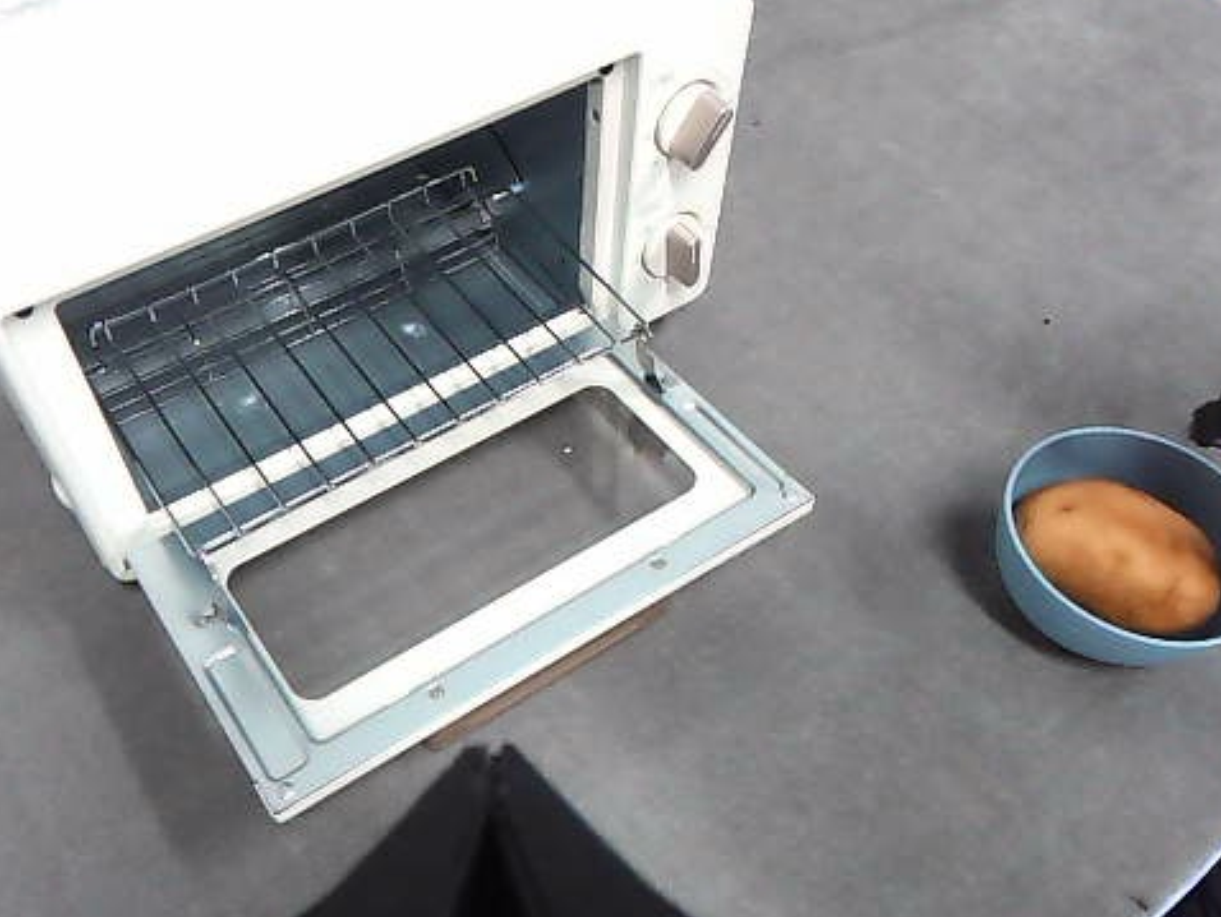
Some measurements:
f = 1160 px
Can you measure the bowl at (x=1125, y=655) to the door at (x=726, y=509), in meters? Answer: 0.185 meters
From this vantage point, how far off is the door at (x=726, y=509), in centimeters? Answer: 55.5 centimeters
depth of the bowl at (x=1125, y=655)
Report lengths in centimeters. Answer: 51.7 centimeters
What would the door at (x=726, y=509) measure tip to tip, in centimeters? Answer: 28.7 centimeters
